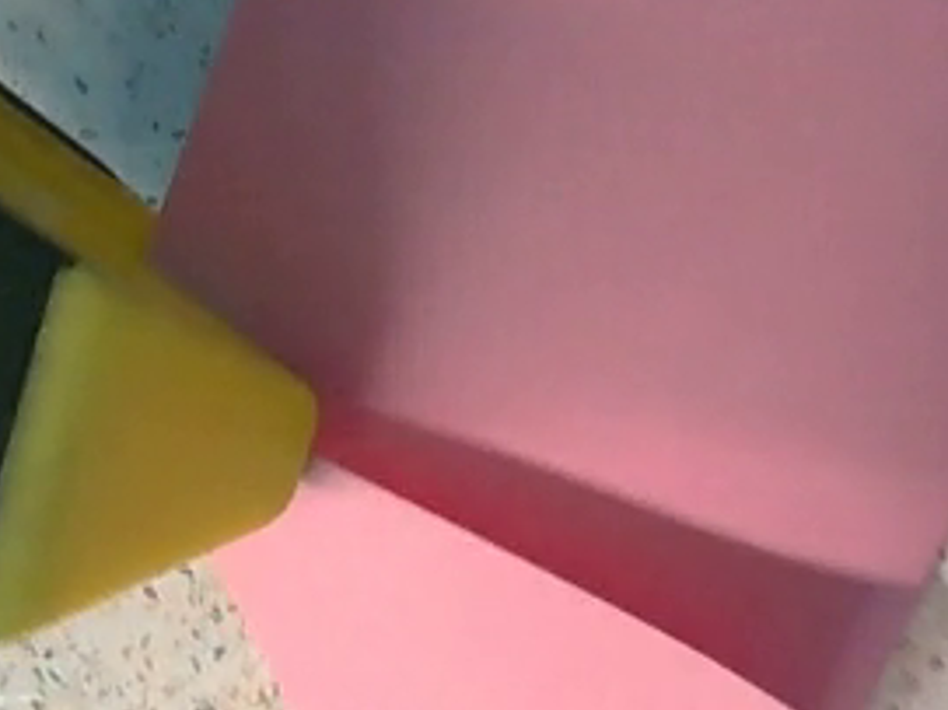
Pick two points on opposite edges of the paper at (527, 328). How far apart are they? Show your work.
Physical size ≈ 9.9 cm
Endpoints: (186, 161), (946, 535)
Apparent size = √((946 - 186)² + (535 - 161)²) = 847 px
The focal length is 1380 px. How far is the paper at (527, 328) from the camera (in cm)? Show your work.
Depth = focal length × physical size / apparent size = 1380 × 9.9 / 847 = 16.1 cm
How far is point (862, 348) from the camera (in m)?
0.153
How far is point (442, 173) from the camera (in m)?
0.157
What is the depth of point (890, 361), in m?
0.152
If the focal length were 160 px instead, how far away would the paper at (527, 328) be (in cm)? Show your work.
Depth = focal length × physical size / apparent size = 160 × 9.9 / 847 = 1.9 cm
